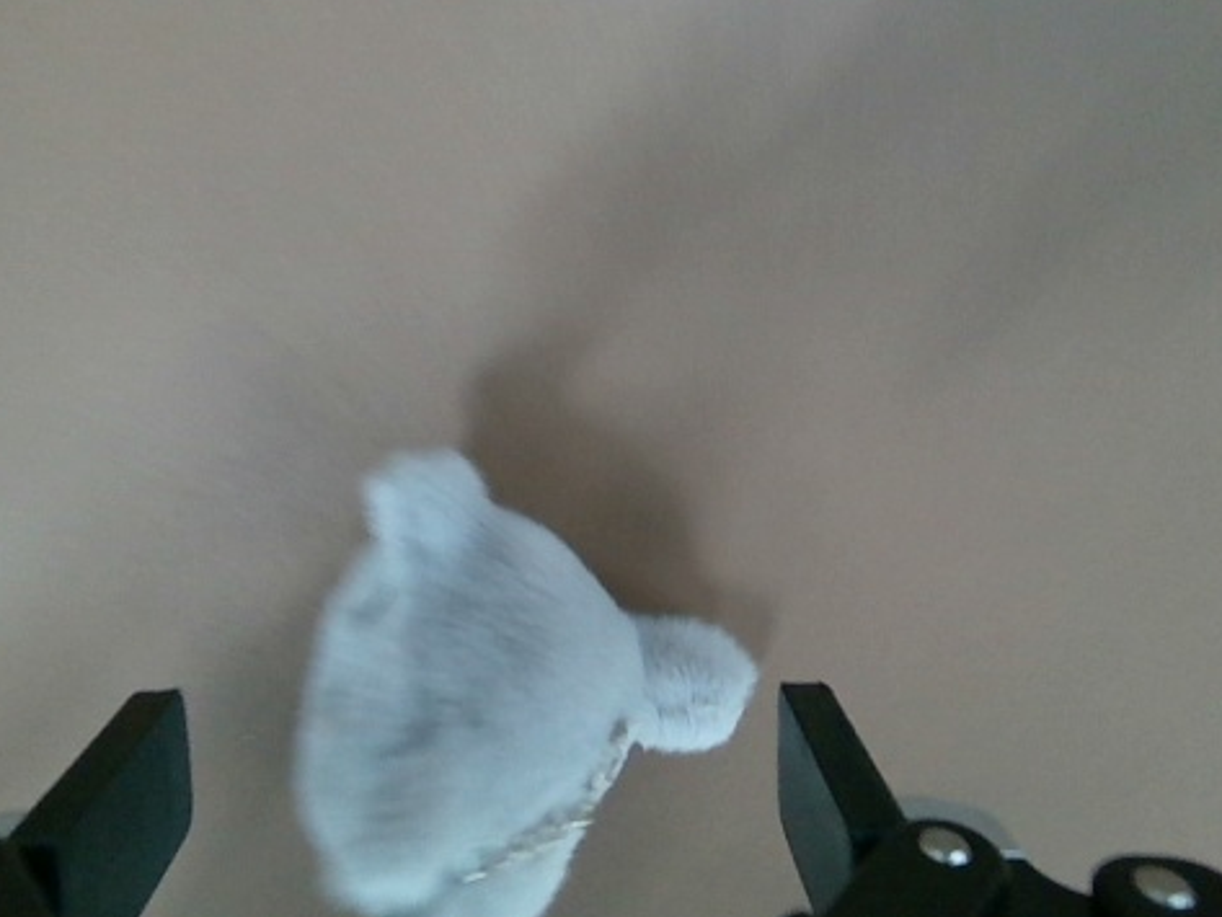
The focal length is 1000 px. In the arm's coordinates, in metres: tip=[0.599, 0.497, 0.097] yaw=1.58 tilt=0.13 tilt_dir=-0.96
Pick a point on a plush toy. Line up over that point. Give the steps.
Plush toy: pixel (484, 690)
Where the gripper would land: (518, 587)
Offset right in the image ≈ -0.005 m
Offset up in the image ≈ -0.017 m
Image right, in the arm's axes = (cos(yaw), sin(yaw)) = (cos(1.58), sin(1.58)) = (-0.009, 1.000)
Image up, in the arm's axes = (-sin(yaw), cos(yaw)) = (-1.000, -0.009)
Move = offset right × image right + offset up × image up = -0.005 × (-0.009, 1.000) + (-0.017) × (-1.000, -0.009) = (0.017, -0.005) m
Target = tip + move = (0.599, 0.497) + (0.017, -0.005) = (0.616, 0.492) m
Length of the move = √(0.017² + (-0.005)²) = 0.018 m
Already lined up (within 0.02 m)? 0.018 < 0.02, so yes
